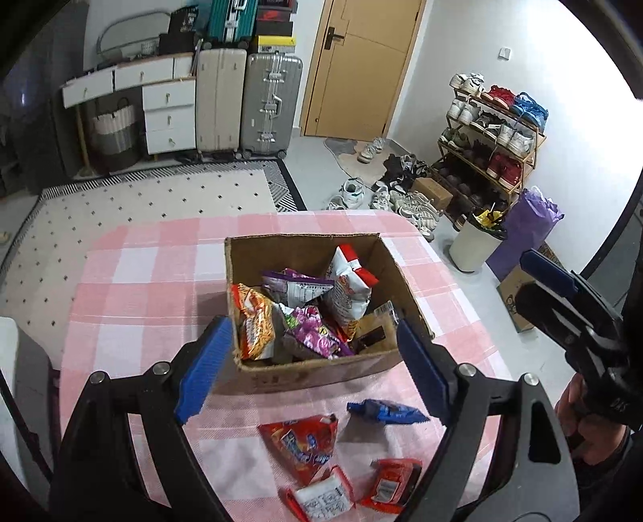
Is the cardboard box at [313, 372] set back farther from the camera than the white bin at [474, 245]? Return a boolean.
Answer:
false
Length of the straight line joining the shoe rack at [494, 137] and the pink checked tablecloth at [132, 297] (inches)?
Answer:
around 81.7 in
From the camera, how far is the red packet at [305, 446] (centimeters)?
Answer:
around 20.4 cm
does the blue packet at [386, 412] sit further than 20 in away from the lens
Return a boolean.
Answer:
false
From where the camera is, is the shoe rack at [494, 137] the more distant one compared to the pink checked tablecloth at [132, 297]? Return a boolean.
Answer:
true
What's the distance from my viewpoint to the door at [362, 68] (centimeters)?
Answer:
around 198.6 cm
